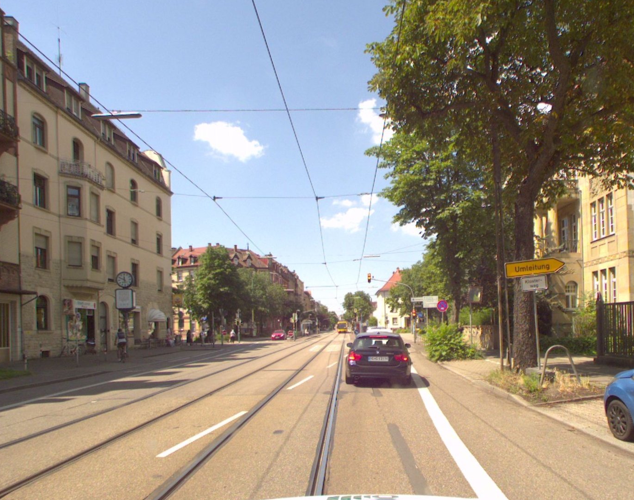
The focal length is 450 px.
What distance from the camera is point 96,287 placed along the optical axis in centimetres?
3076

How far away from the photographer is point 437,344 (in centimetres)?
2066

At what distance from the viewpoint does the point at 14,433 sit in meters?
7.17

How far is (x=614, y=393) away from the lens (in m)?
5.61

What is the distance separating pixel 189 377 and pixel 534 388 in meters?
11.3

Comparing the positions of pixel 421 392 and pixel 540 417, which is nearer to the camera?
pixel 540 417

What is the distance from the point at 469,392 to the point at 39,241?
26.6 meters

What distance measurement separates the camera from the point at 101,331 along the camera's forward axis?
109 feet

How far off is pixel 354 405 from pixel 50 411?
633 cm

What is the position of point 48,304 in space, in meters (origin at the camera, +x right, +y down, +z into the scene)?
(-15.61, 3.34, 27.65)

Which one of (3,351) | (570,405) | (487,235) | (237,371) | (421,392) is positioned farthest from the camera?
(3,351)

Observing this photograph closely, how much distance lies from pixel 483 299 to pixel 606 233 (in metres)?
7.74

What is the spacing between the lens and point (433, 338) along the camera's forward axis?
68.6ft

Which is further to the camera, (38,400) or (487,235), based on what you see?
(487,235)

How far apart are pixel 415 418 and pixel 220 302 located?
190ft

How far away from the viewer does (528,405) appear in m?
8.37

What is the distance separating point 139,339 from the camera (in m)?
38.5

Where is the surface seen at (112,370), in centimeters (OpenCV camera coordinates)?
(-927, 556, 2079)

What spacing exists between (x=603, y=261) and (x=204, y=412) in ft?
79.9

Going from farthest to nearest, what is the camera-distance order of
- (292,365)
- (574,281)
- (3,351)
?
(574,281)
(3,351)
(292,365)

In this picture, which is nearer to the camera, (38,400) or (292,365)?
(38,400)

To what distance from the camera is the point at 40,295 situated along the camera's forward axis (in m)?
27.0

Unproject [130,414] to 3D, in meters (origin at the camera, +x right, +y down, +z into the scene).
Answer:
(-3.44, 3.06, 8.29)
